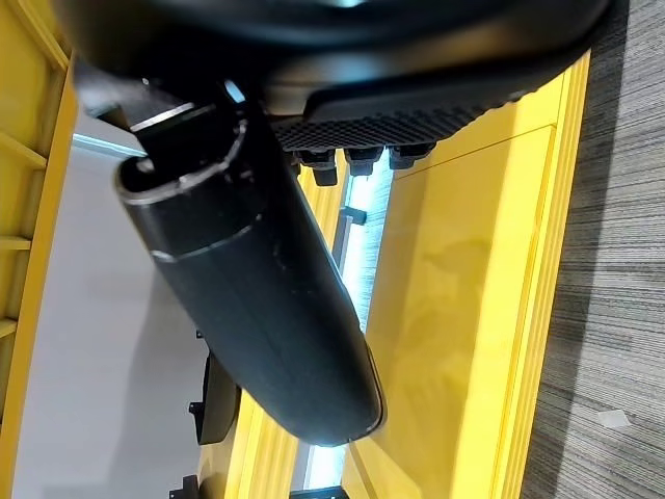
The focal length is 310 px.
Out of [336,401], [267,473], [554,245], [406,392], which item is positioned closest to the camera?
[336,401]

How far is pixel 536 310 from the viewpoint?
0.435 meters

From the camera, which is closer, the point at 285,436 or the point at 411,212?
the point at 285,436

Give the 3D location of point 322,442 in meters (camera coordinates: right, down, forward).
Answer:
(-0.002, 0.050, 0.084)

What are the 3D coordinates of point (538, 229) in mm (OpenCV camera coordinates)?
(301, -42, 453)

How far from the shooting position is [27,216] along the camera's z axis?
396mm

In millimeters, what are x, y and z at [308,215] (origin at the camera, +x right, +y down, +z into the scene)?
(-5, -9, 64)

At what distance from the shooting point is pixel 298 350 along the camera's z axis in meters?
0.067

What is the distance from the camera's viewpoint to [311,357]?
0.068 meters

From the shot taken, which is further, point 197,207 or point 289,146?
point 289,146

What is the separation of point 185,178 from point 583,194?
0.714m

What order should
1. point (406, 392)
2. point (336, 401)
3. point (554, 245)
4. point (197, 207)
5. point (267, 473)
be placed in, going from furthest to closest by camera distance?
point (406, 392) → point (554, 245) → point (267, 473) → point (336, 401) → point (197, 207)

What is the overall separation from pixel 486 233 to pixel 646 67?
0.371m

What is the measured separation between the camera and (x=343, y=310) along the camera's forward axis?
0.234 ft

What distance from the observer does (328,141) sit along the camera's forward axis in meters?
0.078

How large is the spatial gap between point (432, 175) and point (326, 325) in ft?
2.362

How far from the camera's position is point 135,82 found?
49 mm

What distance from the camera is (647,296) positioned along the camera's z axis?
0.464 metres

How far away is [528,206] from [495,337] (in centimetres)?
20.4

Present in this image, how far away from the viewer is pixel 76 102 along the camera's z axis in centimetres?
42.3

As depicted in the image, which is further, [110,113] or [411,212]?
[411,212]

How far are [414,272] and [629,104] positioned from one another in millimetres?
469

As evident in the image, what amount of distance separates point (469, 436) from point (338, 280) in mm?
543
